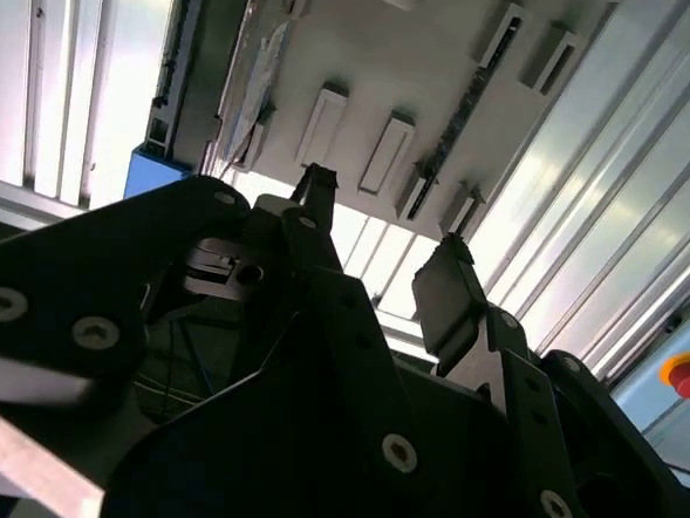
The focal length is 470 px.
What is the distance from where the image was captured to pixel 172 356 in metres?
1.379

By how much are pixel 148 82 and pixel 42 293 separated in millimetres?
281

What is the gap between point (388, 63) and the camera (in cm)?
28.3

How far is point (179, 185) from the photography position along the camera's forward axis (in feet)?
0.329

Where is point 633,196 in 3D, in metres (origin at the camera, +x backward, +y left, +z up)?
(-0.333, -0.211, 0.046)

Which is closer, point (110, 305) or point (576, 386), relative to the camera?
point (110, 305)

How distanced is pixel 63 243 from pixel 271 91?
0.244 metres

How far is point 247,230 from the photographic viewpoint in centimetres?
10.4

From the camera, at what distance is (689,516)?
0.269 ft

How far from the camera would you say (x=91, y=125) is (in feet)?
1.049

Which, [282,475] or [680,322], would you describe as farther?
[680,322]

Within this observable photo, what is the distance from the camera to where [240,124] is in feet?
0.689

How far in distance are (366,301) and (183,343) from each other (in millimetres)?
1357

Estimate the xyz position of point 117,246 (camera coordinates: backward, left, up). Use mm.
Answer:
(-78, 38, 2)

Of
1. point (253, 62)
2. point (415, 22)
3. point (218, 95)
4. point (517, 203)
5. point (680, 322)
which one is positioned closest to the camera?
point (218, 95)

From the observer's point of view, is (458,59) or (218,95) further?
(458,59)

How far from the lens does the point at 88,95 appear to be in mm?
308

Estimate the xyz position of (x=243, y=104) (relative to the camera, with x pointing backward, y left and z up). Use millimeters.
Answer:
(-195, 43, 65)

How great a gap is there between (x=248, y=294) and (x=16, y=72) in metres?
0.303

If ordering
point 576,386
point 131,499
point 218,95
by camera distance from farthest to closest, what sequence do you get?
point 218,95 → point 576,386 → point 131,499

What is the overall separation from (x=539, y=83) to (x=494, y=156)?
59 mm

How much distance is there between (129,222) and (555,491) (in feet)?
0.276

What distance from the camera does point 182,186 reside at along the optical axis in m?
0.100
